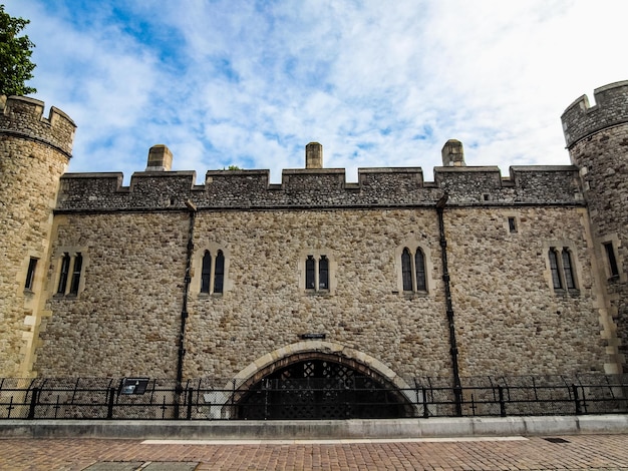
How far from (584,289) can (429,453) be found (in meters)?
8.71

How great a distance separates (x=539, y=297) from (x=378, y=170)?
6.33 metres

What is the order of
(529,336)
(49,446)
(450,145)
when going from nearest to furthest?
(49,446)
(529,336)
(450,145)

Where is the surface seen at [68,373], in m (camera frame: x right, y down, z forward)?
(-7.21, 4.06, 11.39)

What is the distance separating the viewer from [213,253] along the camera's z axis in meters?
12.5

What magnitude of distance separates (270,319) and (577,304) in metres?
9.26

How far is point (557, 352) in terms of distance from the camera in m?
11.2

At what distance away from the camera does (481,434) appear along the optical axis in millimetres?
7223

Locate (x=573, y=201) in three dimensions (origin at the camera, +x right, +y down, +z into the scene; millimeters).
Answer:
(8387, -1087, 12523)

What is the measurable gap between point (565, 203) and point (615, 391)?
566 centimetres

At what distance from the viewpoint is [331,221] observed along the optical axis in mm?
12672

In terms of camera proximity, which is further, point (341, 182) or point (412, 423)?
point (341, 182)

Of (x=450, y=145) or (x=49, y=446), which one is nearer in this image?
(x=49, y=446)

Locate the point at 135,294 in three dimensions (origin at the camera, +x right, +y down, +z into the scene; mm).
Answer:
(-5550, 1829, 12070)

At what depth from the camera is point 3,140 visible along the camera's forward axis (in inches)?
481

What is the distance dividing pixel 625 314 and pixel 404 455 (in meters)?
9.14

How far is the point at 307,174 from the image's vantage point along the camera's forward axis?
13.2 meters

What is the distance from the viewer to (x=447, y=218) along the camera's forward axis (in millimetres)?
12594

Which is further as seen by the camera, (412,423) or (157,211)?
(157,211)

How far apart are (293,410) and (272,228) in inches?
217

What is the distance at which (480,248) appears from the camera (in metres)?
12.3

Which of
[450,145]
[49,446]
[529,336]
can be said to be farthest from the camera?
[450,145]

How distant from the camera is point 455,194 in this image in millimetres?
12805
